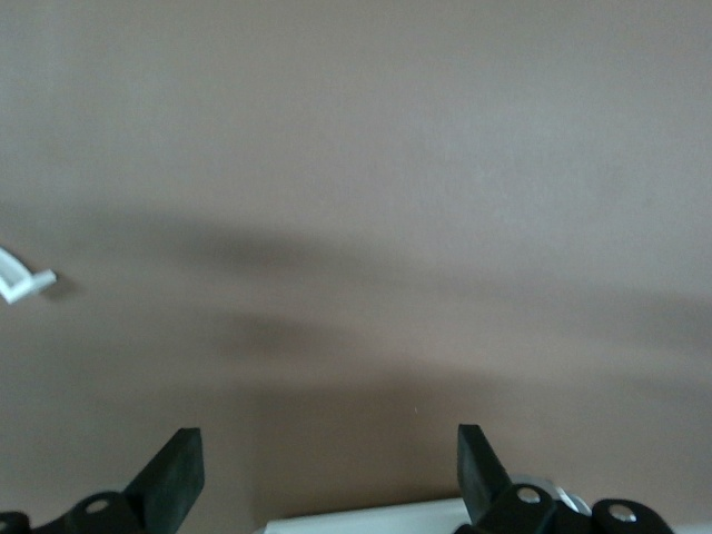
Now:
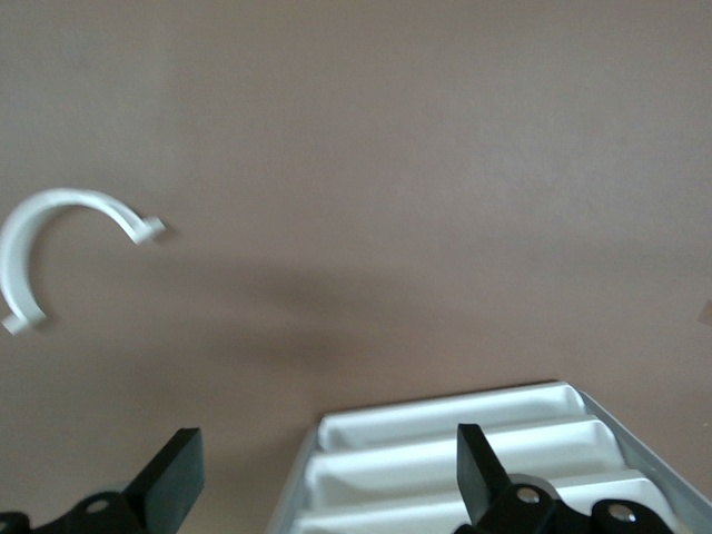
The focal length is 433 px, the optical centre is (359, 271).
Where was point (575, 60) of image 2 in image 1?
[597, 101]
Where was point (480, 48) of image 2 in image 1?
[481, 76]
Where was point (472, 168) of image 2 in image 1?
[462, 227]
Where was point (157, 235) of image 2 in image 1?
[49, 289]
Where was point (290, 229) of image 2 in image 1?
[228, 291]
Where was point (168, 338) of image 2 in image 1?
[63, 420]
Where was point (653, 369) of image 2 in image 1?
[660, 474]
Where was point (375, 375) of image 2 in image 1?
[329, 472]
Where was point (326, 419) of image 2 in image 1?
[266, 528]
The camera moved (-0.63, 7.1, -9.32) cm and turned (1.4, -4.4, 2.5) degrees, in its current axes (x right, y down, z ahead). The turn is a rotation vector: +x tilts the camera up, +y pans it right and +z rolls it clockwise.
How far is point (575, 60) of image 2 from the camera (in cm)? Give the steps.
Same point in image 1: (597, 101)
Lens distortion: small
Corrected for the turn = (597, 101) rotated by (-1.4, 4.4, -2.5) degrees = (632, 94)
Disparity in x = 632 − 575 = 57 px
Pixels from centre = 632 − 359 = 273 px
Depth = (focal length × move right − pixels from centre × move ahead) / disparity = (433 × (-0.63) − 273 × (-9.32)) / 57 = (-272.79 − (-2544.36)) / 57 = 2271.57 / 57 = 39.9 cm
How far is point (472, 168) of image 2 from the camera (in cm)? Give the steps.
Same point in image 1: (462, 227)
Lens distortion: small
Corrected for the turn = (462, 227) rotated by (-1.4, 4.4, -2.5) degrees = (496, 232)
Disparity in y = 232 − 168 = 64 px
Pixels from centre = 232 − 271 = -39 px
Depth = (focal length × move down − pixels from centre × move ahead) / disparity = (433 × 7.1 − (-39) × (-9.32)) / 64 = (3074.3 − 363.48) / 64 = 2710.82 / 64 = 42.4 cm
